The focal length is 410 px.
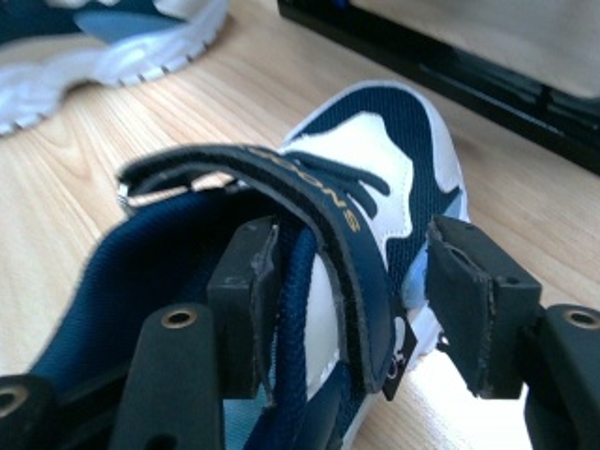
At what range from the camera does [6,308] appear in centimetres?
21.2

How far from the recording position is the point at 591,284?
0.159 meters

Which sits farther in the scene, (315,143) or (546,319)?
(315,143)

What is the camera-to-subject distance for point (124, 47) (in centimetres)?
28.1

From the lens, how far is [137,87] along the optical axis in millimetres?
297

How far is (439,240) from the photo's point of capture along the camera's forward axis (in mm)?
89

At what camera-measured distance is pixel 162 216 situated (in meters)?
0.105

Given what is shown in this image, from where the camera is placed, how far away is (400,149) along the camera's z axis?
5.89 inches

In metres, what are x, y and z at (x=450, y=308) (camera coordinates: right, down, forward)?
(0.032, 0.018, 0.085)

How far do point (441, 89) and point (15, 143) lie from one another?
0.284 metres

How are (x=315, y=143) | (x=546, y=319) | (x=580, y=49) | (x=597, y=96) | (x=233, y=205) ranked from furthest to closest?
(x=580, y=49) > (x=597, y=96) > (x=315, y=143) > (x=233, y=205) > (x=546, y=319)

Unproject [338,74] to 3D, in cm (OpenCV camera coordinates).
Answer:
(2.5, -9.7, 26.2)

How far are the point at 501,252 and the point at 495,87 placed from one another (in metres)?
0.169

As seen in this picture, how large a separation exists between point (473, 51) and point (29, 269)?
11.28 inches

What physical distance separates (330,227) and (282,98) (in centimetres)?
19.0

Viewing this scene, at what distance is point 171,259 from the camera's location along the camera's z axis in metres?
0.094

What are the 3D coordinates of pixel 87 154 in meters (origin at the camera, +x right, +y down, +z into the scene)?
(-0.136, -0.045, 0.266)

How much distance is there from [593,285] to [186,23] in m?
0.286

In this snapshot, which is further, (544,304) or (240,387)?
(544,304)

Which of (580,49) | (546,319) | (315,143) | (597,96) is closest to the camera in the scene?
(546,319)

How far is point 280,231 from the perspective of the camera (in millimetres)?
89

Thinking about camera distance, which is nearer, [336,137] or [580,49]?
[336,137]

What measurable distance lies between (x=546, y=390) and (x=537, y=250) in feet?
0.411
